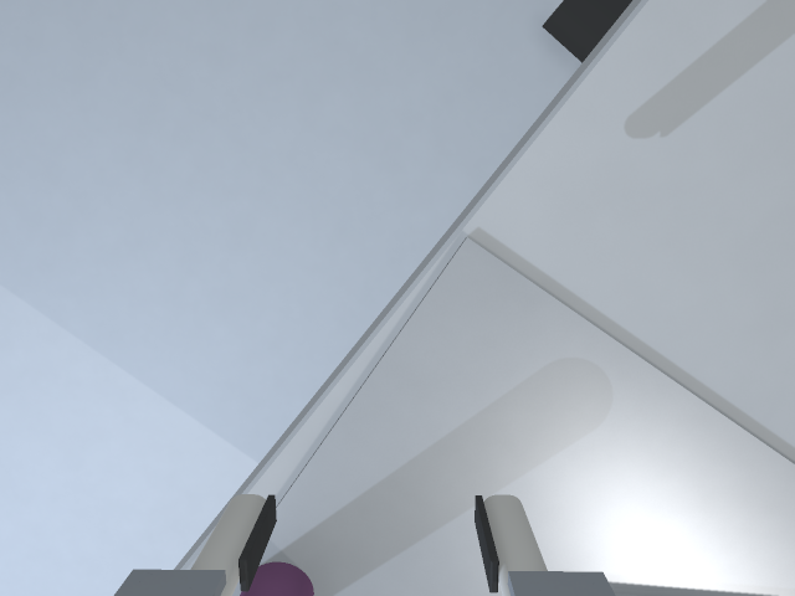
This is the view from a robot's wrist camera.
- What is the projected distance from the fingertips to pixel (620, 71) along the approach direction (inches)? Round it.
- 3 in
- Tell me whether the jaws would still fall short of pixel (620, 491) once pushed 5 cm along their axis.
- Yes
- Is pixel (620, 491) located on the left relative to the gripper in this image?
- No
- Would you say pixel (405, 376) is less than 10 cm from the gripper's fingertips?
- Yes
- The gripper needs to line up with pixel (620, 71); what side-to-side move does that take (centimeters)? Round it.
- 10 cm to the right
